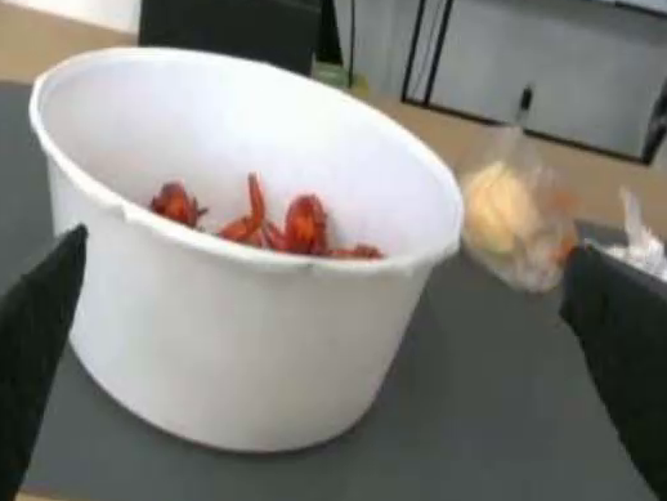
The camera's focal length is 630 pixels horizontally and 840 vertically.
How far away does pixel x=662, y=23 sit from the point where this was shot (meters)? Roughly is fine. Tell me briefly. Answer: Pixel x=662, y=23 has a depth from the camera of 3.35 meters.
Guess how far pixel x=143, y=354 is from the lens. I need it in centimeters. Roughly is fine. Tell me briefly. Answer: In camera coordinates, pixel x=143, y=354 has a depth of 26 centimeters.
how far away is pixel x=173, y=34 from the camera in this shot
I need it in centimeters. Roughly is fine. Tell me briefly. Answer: Pixel x=173, y=34 sits 69 centimeters from the camera.
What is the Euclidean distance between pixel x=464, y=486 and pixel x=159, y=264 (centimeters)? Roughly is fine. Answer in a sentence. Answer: The direct distance between pixel x=464, y=486 and pixel x=159, y=264 works out to 18 centimeters.
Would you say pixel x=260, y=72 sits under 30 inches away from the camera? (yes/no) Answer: Yes.
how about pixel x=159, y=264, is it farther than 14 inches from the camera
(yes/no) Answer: No.
